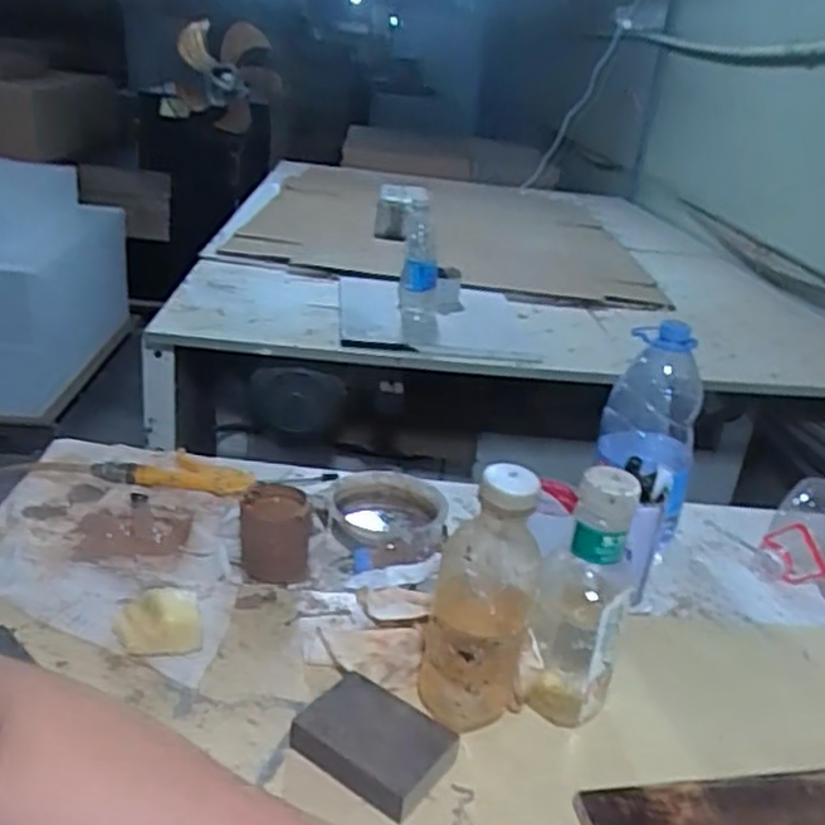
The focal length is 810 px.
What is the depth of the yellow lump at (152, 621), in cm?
64.7
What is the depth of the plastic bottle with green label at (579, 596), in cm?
60.3
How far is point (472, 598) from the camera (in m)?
0.543
